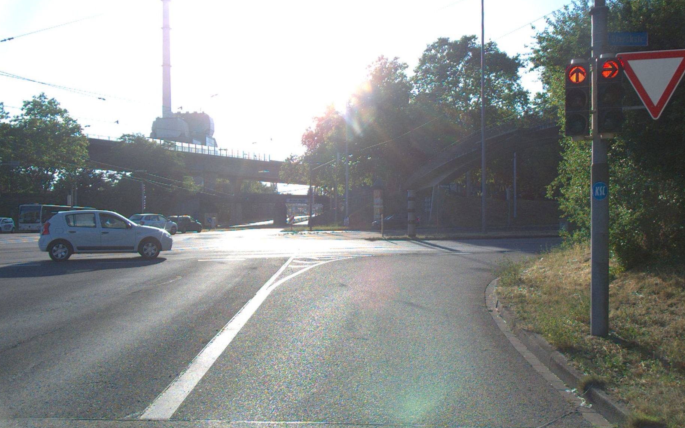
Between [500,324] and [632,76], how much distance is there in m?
3.58

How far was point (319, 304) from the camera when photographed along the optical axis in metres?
10.1

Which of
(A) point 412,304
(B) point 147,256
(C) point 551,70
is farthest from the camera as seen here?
(B) point 147,256

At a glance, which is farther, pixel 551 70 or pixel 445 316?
pixel 551 70

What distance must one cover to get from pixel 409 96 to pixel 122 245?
2458 inches

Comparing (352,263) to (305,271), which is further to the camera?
(352,263)

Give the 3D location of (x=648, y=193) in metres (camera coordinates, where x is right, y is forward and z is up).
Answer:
(4.93, 9.66, 0.32)

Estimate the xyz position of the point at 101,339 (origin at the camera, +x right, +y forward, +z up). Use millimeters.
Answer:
(-2891, 7321, -1436)

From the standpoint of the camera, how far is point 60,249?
18550mm

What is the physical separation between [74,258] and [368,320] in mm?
15143

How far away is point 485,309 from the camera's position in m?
9.72

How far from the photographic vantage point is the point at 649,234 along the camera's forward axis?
11.0m

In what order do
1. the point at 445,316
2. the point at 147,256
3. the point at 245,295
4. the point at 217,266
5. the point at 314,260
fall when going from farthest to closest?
the point at 147,256, the point at 314,260, the point at 217,266, the point at 245,295, the point at 445,316

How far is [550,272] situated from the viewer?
40.8 feet

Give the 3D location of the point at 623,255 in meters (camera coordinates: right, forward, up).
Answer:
(5.10, 10.88, -0.72)

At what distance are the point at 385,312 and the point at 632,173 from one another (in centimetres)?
478

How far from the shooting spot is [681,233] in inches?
384

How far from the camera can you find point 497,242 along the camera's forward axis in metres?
29.1

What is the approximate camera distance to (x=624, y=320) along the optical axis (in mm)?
7451

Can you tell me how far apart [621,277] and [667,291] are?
5.95 feet

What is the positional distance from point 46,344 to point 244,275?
300 inches

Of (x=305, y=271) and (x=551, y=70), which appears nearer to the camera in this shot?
(x=551, y=70)

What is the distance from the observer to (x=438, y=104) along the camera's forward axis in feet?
238
